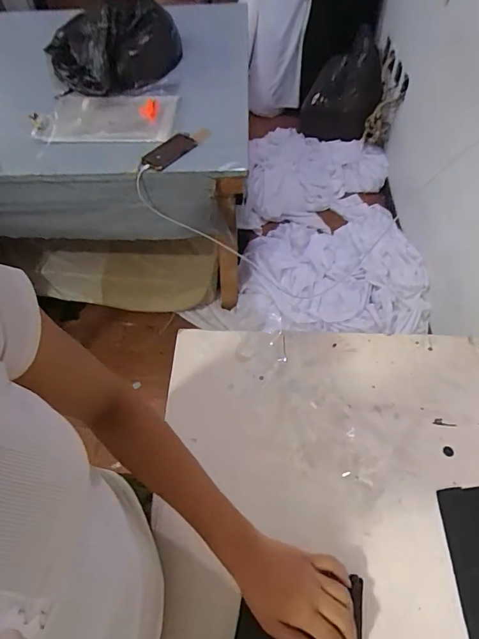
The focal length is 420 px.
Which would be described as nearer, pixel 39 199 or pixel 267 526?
pixel 267 526

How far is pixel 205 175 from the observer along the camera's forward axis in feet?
3.799

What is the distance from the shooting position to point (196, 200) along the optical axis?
48.77 inches

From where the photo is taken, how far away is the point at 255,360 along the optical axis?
0.638 meters

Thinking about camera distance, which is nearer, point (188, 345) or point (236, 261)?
point (188, 345)

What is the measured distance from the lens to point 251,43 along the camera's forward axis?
7.888 feet

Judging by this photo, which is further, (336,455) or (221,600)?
(336,455)

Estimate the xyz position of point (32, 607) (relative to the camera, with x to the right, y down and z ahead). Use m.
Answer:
(-0.114, 0.158, 0.228)

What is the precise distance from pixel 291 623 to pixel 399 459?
244 millimetres

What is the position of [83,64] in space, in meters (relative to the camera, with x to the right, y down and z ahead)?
(-0.490, -0.803, 1.310)

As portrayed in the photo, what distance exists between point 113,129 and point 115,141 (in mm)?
69

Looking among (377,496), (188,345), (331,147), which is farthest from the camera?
(331,147)

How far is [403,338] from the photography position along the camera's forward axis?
66.7 cm

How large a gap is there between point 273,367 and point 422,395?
222mm

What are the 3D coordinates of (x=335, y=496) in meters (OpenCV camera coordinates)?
(0.121, 0.223, 0.522)

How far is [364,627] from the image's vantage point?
0.448 metres

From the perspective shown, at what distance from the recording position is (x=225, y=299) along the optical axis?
5.589 ft

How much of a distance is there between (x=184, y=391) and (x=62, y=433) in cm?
32.2

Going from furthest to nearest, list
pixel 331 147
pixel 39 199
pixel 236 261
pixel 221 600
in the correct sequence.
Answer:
pixel 331 147
pixel 236 261
pixel 39 199
pixel 221 600

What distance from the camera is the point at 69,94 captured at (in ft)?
4.559

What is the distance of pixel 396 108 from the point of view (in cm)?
204.2

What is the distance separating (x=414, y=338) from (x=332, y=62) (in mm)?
2189

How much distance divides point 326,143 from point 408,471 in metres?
2.251
